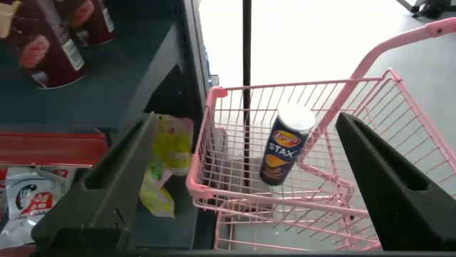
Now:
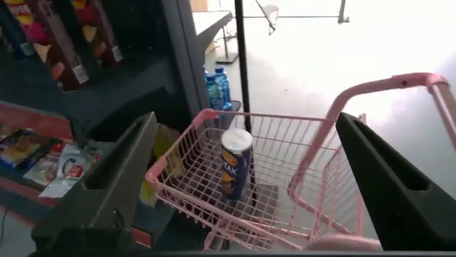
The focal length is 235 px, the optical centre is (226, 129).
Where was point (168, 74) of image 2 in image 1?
[179, 46]
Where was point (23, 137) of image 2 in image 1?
out of view
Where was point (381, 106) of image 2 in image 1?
[326, 63]
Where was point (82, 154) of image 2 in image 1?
[43, 176]
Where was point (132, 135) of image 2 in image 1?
on the gripper
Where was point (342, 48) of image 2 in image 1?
[276, 9]
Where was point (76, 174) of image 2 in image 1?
[45, 204]
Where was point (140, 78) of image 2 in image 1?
[161, 54]
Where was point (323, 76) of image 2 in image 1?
[267, 39]
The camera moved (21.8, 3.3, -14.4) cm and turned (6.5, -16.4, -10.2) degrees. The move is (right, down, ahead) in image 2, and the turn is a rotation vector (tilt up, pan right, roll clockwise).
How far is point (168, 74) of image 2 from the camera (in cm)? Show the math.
In image 1: (179, 46)
Lens distortion: small
With the camera's turn undone = (179, 46) rotated by (-6.5, 16.4, 10.2) degrees = (260, 75)
Disparity in x = 260 − 168 = 92 px
Pixels from centre = 260 − 226 = 34 px
Depth = (focal length × move right − pixels from centre × move ahead) ÷ disparity = (235 × 21.8 − 34 × (-14.4)) ÷ 92 = (5123 − (-489.6)) ÷ 92 = 5612.6 ÷ 92 = 61.0 cm
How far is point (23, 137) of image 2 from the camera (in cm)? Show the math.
In image 1: out of view, so can't triangulate
Depth by eye ≈ 106.4 cm
